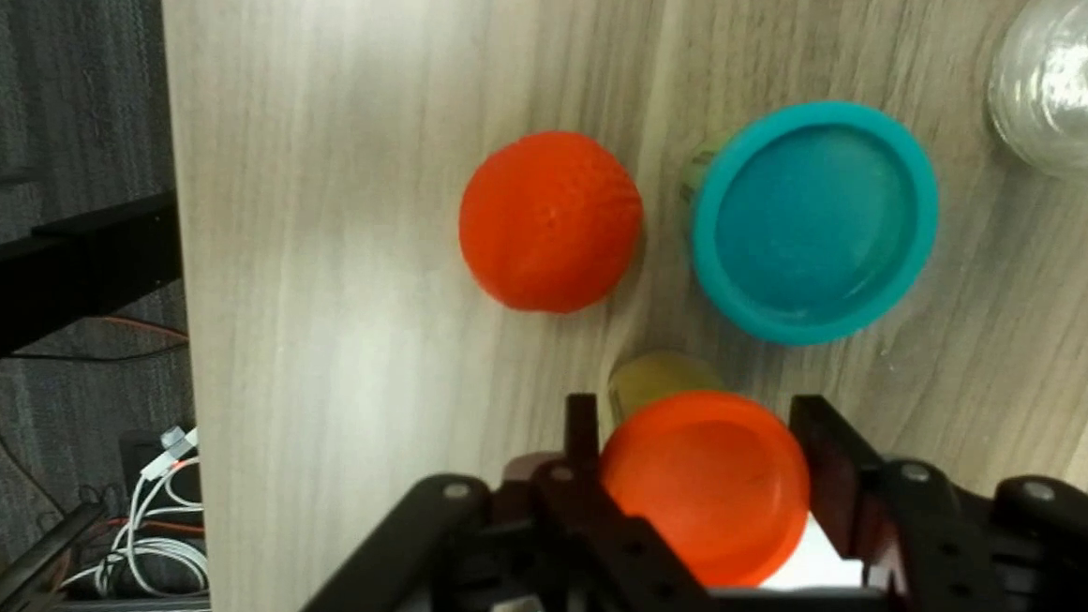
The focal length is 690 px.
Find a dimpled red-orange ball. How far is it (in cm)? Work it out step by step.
Location: (550, 204)
Endpoints: (460, 214), (638, 228)
Size in the image = √((638 − 460)² + (228 − 214)²) = 179 px
Physical size ≈ 4.2 cm
Depth = focal length × physical size ÷ size in the image = 690 × 4.2 ÷ 179 = 16.2 cm
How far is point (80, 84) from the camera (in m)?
1.148
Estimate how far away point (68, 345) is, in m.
1.301
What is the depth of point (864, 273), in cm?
15.0
